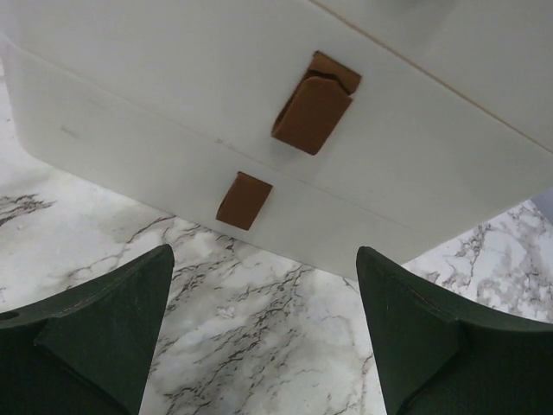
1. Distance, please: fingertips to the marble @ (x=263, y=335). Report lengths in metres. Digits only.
0.081
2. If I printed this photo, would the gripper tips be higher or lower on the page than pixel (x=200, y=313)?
higher
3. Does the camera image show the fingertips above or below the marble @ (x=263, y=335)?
above
